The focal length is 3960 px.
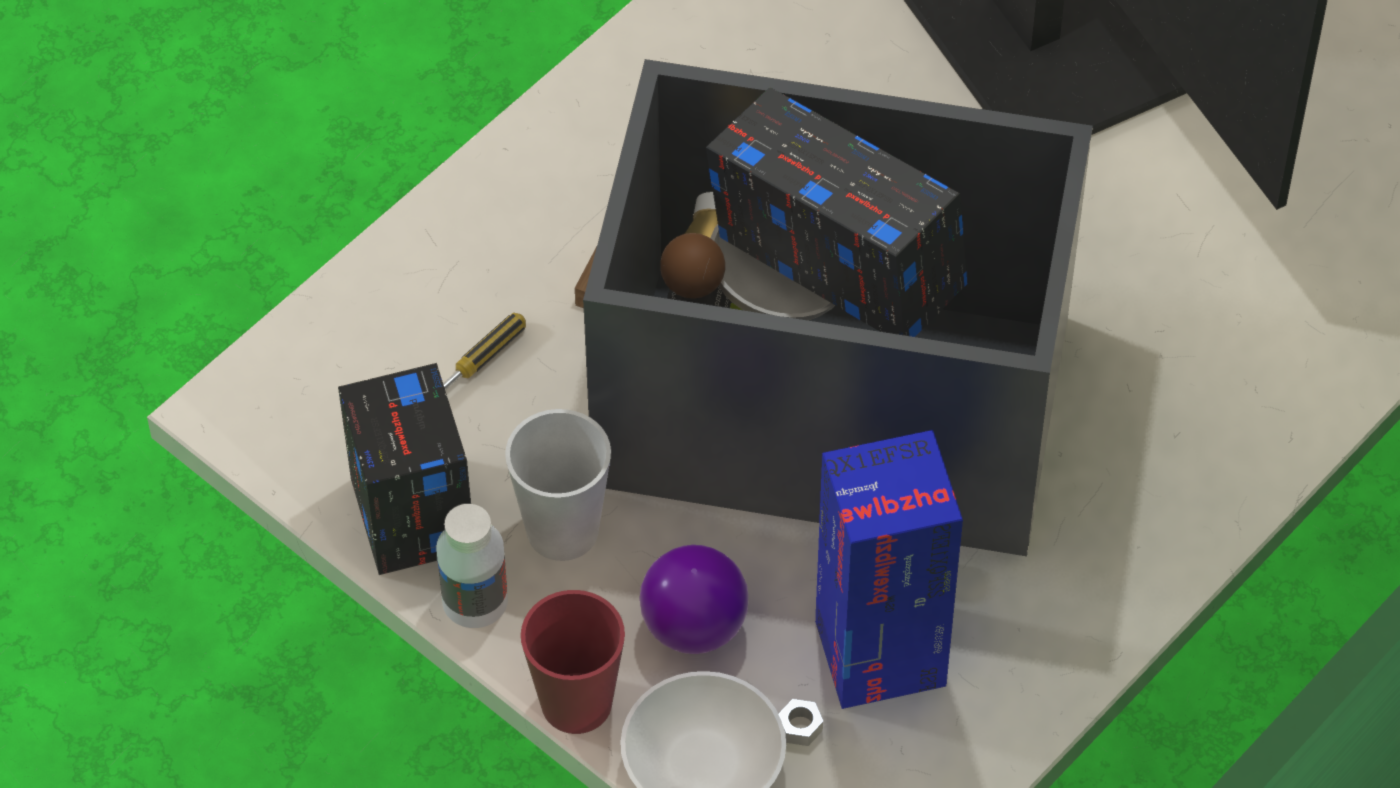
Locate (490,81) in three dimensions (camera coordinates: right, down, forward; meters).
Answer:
(-0.204, -0.304, 3.848)

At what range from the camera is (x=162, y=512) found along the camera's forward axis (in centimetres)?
357.2

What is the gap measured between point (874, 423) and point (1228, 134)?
346mm

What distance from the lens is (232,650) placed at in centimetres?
349.1

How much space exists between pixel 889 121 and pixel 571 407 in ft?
1.02

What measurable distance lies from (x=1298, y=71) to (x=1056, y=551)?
36.3cm

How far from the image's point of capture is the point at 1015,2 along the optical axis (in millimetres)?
2894

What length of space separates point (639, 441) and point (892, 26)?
45.4 centimetres

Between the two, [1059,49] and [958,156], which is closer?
[958,156]

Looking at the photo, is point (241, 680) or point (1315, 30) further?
point (241, 680)

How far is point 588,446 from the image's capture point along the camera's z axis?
2640 millimetres

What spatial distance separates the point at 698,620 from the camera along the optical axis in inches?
101.57

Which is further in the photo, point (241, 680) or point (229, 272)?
point (229, 272)

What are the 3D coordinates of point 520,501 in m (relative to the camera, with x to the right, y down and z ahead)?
(-0.119, 0.071, 2.623)

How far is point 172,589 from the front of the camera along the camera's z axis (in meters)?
3.53

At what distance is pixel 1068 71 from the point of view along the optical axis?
2895mm

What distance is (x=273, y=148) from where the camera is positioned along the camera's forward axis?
12.477 feet
